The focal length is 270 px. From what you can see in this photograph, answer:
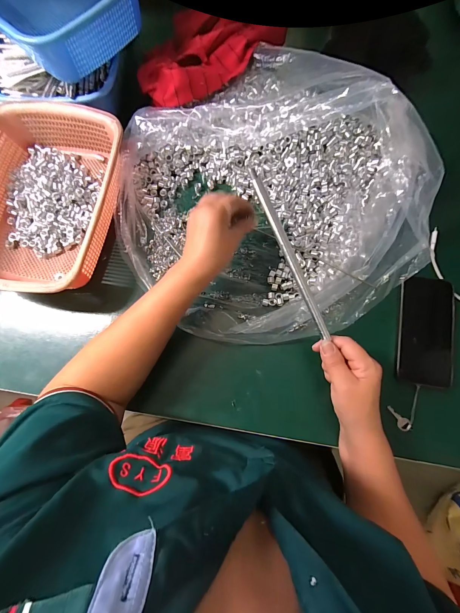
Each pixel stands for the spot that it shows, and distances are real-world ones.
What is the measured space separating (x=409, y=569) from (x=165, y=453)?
204 millimetres

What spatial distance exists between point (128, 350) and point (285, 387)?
0.226 meters

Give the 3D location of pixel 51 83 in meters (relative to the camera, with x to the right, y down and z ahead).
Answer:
(-0.281, -0.352, 0.421)

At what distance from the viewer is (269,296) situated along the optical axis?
41.1 cm

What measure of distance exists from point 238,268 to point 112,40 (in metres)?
0.381

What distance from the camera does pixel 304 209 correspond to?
42.8 cm

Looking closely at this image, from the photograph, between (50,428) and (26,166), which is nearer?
(50,428)

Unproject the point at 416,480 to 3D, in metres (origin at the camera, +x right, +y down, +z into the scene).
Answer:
(0.701, 0.654, 1.004)

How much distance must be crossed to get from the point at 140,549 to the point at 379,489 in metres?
0.295

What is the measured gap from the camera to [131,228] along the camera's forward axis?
42.8cm

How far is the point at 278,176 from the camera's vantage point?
43.8 centimetres

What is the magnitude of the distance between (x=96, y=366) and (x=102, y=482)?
0.137 meters

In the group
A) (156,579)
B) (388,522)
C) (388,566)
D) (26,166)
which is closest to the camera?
(156,579)

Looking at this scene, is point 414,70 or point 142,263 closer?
point 142,263

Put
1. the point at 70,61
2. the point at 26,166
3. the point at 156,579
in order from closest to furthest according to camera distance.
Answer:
1. the point at 156,579
2. the point at 70,61
3. the point at 26,166

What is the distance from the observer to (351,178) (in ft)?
1.364

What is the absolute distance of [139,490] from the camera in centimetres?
19.8

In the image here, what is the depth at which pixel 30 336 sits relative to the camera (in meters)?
0.405

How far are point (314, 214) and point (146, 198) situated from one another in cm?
27.7

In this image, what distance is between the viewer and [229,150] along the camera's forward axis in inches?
17.55

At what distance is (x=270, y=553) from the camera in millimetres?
185

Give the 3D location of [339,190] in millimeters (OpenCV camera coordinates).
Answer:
(173, -184, 422)
